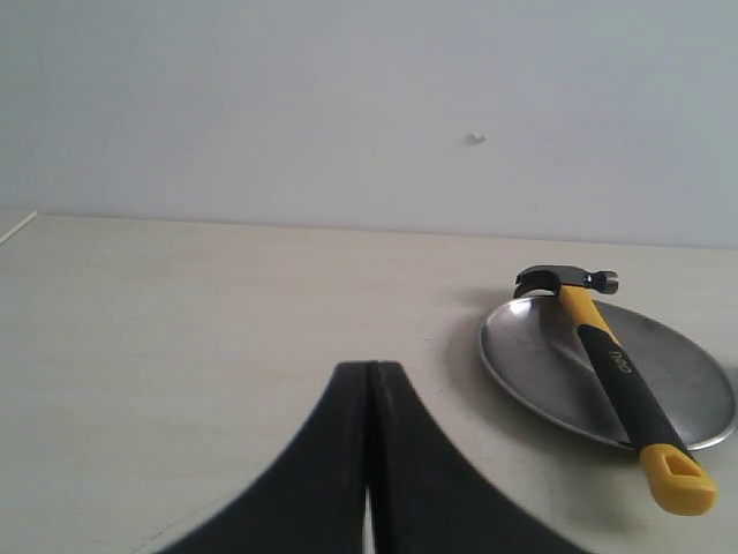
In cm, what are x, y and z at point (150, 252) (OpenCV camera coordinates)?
(-23.4, 0.1, 61.6)

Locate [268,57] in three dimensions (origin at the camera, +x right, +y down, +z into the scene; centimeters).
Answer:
(-10.5, -20.6, 60.4)

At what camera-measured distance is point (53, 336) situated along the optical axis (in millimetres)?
470

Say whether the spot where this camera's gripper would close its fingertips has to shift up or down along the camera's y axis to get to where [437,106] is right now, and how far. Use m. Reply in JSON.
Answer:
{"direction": "up", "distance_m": 0.193}

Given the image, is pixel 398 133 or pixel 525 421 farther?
pixel 398 133

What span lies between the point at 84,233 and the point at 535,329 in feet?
1.632

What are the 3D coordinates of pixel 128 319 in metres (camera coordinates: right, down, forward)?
(-0.208, 0.059, 0.499)

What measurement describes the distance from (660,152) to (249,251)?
0.485 metres

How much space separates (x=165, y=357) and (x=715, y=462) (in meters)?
0.409

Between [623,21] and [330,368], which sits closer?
[330,368]

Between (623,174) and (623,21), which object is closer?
(623,21)

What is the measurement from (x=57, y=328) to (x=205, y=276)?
0.462ft

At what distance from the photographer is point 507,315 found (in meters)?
0.514

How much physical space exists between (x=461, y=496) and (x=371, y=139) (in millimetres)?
600

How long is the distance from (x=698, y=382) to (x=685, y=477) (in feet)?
0.656

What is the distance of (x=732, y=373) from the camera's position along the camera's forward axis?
488 millimetres

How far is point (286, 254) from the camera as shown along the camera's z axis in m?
0.631

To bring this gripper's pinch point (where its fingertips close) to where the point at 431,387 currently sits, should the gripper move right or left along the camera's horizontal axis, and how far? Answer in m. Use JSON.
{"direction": "right", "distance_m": 0.049}

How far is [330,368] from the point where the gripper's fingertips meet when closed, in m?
0.343

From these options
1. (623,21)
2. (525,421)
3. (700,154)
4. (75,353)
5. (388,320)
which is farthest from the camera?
(700,154)

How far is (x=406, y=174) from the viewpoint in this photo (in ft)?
2.198

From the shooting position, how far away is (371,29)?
593 millimetres

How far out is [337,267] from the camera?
61.1cm

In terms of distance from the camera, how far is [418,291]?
1.894 ft

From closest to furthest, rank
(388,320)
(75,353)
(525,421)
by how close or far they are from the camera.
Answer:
1. (525,421)
2. (75,353)
3. (388,320)

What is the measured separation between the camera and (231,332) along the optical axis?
0.490 meters

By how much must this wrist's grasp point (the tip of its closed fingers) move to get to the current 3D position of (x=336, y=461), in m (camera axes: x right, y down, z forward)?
(-0.006, -0.003, -0.041)
